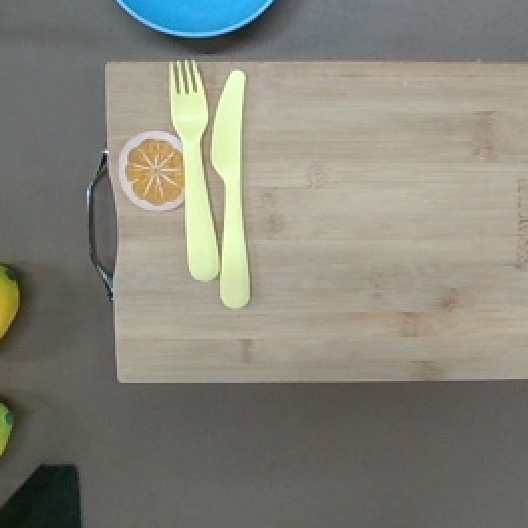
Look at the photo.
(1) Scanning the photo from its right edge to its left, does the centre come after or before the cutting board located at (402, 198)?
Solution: after
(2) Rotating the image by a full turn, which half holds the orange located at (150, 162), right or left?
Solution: left
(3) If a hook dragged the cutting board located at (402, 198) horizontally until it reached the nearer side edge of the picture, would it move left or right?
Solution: right
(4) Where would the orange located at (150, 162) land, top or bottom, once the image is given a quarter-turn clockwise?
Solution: top
